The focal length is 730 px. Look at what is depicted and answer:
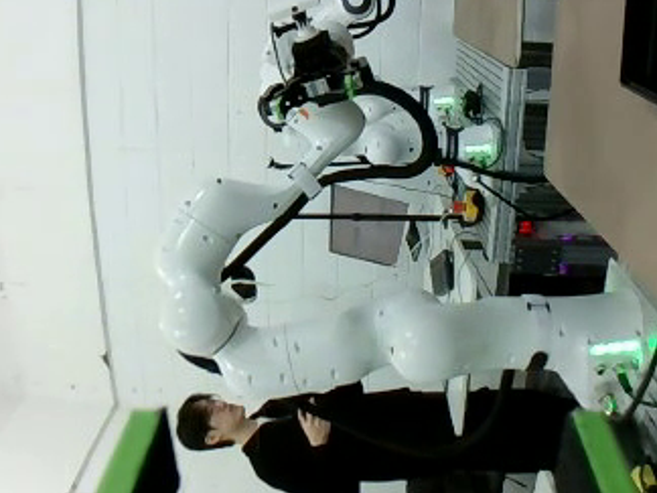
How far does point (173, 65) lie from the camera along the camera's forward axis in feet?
11.203

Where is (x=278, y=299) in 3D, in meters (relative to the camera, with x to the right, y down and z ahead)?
(-0.254, 0.269, 3.678)

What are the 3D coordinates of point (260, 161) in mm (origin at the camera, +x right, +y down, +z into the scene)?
(-341, -424, 3596)

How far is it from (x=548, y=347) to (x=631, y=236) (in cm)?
31.2

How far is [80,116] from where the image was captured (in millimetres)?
3429

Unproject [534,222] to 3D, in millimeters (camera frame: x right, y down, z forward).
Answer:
(696, -80, 2383)

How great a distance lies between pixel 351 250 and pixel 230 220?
2.348 meters

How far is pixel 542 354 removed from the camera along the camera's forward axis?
1.036m

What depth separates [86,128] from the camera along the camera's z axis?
348.5 centimetres

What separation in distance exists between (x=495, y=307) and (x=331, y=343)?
0.810ft

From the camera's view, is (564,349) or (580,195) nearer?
(580,195)

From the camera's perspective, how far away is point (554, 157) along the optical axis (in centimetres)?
107.2

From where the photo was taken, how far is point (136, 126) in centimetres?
350.7

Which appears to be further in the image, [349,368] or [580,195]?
[349,368]

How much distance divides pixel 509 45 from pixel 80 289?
267.0cm

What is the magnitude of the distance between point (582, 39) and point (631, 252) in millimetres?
328

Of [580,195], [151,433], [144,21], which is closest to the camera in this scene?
[151,433]

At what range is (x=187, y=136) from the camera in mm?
3538

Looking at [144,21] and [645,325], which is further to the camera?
[144,21]

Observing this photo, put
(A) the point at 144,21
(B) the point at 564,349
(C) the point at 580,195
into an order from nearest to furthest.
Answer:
1. (C) the point at 580,195
2. (B) the point at 564,349
3. (A) the point at 144,21

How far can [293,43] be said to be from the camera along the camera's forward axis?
3.152ft

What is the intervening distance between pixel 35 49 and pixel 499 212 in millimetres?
2440

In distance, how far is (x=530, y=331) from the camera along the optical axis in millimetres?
1027
